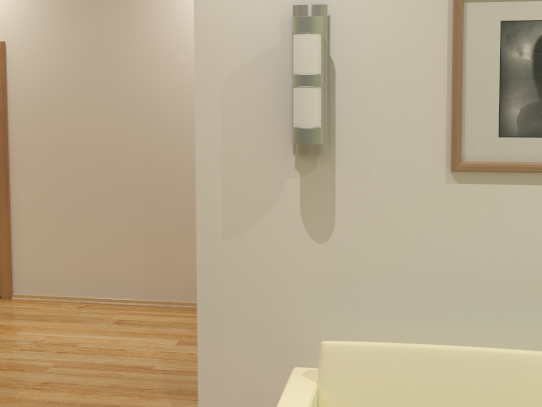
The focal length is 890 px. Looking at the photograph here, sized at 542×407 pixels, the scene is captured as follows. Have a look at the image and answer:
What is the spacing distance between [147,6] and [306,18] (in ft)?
12.3

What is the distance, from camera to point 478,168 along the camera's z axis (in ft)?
11.1

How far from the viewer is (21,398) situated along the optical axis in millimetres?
5139

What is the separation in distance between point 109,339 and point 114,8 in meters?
2.54

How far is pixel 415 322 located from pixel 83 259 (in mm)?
4196

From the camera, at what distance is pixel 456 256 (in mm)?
3456

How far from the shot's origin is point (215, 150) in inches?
140

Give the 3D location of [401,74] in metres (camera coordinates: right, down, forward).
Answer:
(0.50, -0.49, 3.39)

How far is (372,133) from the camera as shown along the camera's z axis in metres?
3.44

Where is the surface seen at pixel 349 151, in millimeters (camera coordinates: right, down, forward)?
(308, -204, 3464)

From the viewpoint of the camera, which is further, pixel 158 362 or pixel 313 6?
pixel 158 362

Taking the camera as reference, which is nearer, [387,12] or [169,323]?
[387,12]

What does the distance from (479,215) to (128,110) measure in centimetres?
406

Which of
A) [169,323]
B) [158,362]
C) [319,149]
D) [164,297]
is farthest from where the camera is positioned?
[164,297]

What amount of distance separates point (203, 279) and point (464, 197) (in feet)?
3.59

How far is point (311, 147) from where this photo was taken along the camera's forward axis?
3.45 meters

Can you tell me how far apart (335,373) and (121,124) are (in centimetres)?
416

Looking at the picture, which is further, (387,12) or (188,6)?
(188,6)

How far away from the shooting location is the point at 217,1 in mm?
3465

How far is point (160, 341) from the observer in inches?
245

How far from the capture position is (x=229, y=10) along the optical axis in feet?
11.4

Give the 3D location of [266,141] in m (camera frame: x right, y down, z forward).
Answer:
(-0.02, -0.25, 3.51)

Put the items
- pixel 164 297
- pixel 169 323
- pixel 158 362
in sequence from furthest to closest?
pixel 164 297 → pixel 169 323 → pixel 158 362
